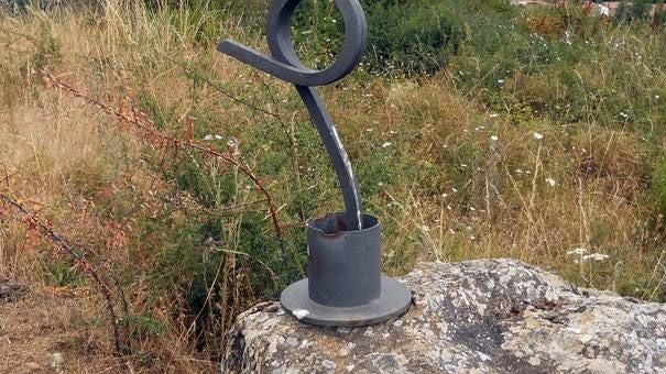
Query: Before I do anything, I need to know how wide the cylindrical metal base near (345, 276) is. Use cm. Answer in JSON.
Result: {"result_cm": 12.9}
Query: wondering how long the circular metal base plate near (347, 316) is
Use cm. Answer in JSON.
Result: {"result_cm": 14.4}
